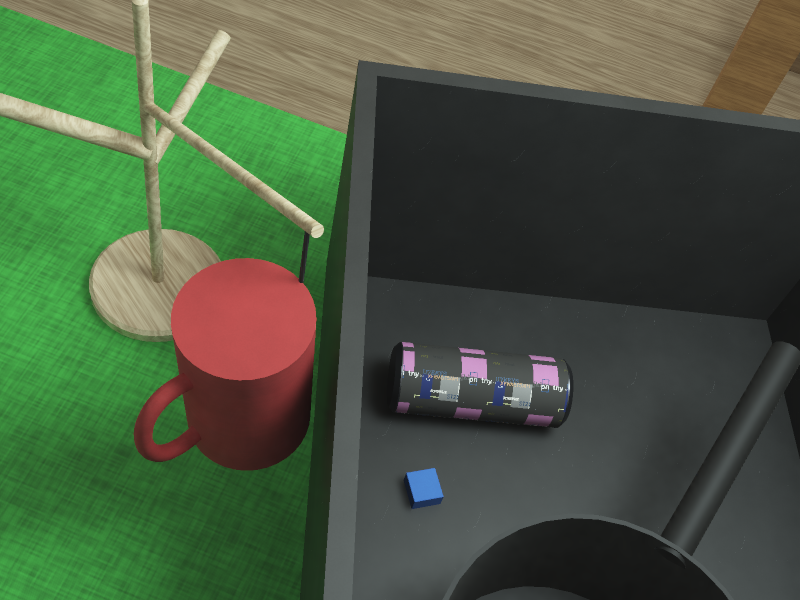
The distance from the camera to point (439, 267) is 0.82 m.
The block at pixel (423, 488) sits 0.71 m from the camera.
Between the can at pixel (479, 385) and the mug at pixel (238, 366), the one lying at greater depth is the can.
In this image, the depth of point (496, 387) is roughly 0.73 m.
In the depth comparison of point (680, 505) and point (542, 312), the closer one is point (680, 505).
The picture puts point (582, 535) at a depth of 0.62 m.
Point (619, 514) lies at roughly 0.74 m from the camera.
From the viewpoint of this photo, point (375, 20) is 2.16 m away.
